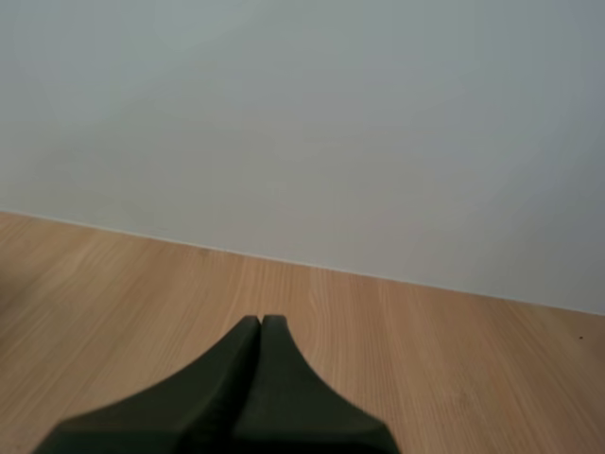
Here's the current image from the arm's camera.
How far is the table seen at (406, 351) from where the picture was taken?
35.9 cm.
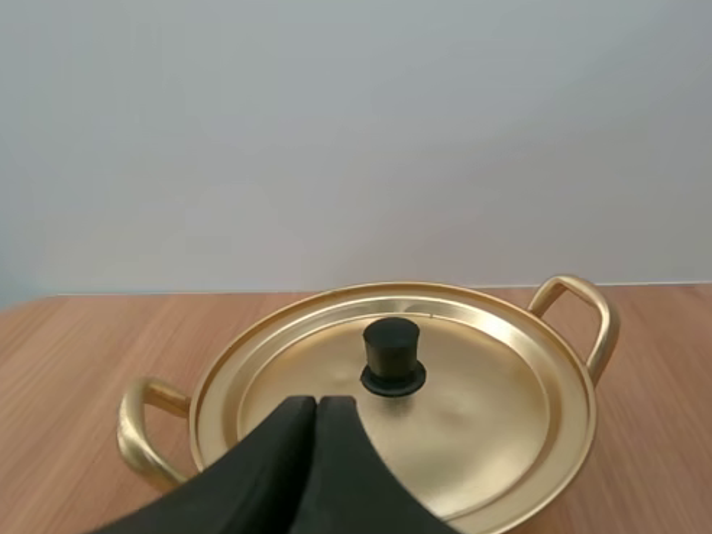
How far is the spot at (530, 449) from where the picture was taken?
19.3 cm.
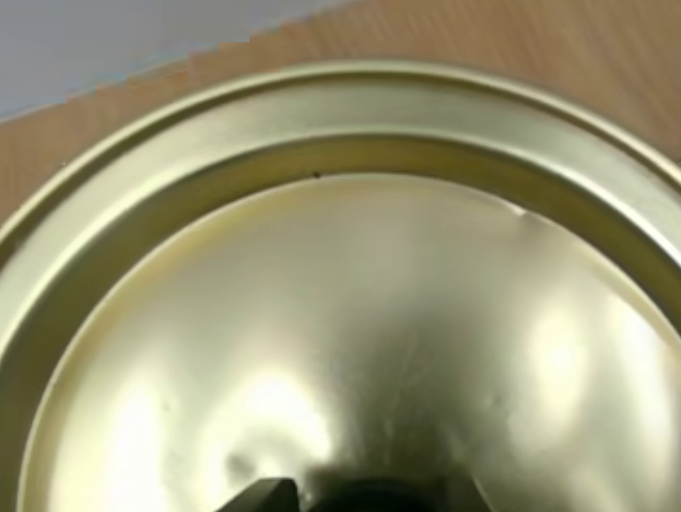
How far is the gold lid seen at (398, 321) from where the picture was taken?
14.9 cm.
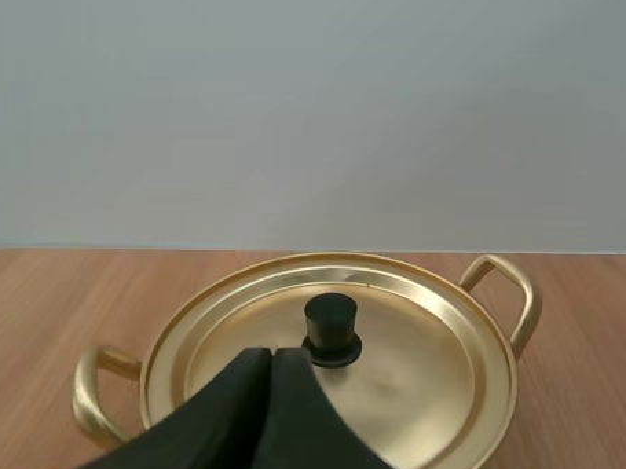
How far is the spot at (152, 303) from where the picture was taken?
39.7 cm.
